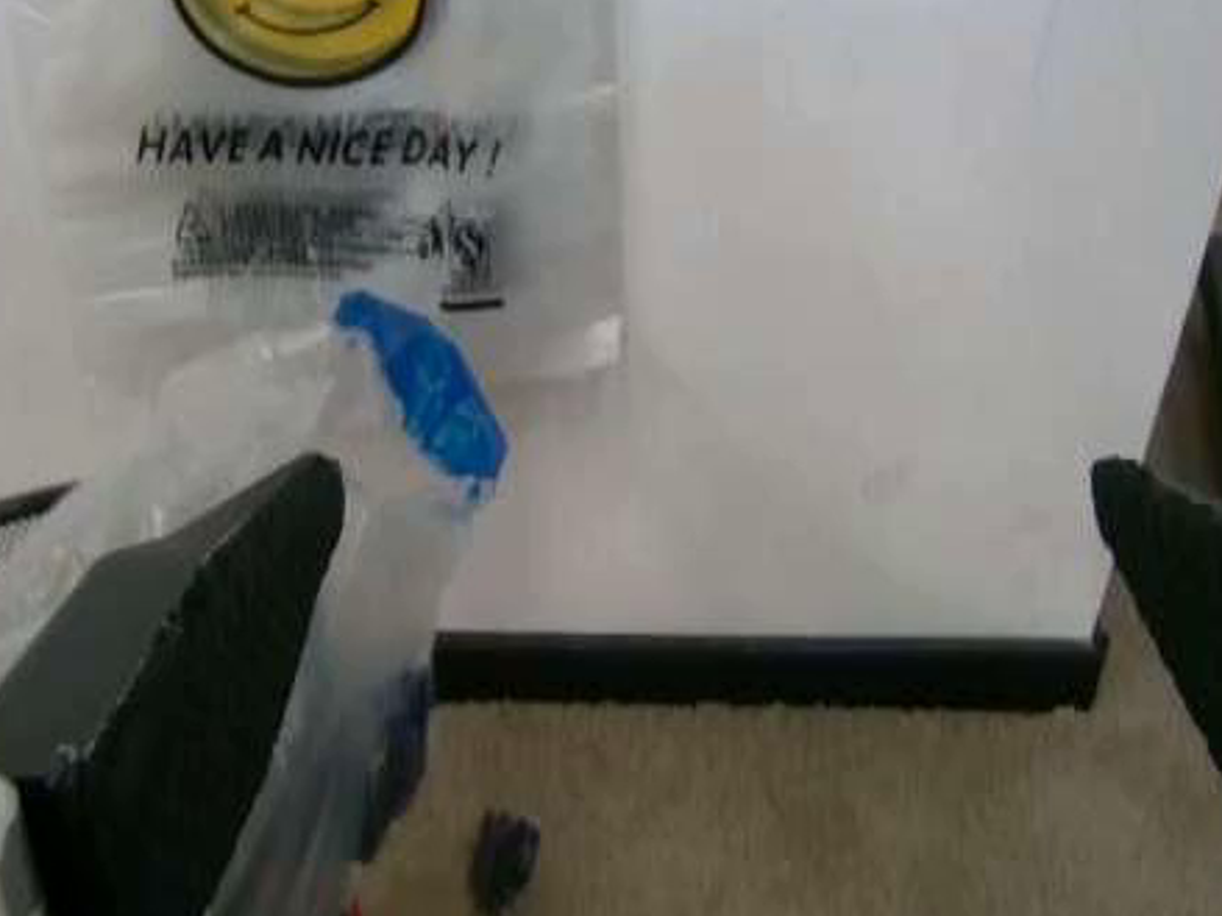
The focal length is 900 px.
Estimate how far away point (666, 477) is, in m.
0.596
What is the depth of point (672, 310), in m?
0.545
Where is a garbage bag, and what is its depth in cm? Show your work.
Location: (313, 101)
Edges: (37, 89), (613, 89)
Size in pixels = 613 - 37 = 576 px
True size ≈ 30.5 cm
Distance from the camera = focal length · true size / size in pixels = 900 · 30.5 / 576 = 47.7 cm
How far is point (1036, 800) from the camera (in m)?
0.630
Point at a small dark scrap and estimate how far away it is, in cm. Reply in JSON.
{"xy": [499, 856], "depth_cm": 60.6}
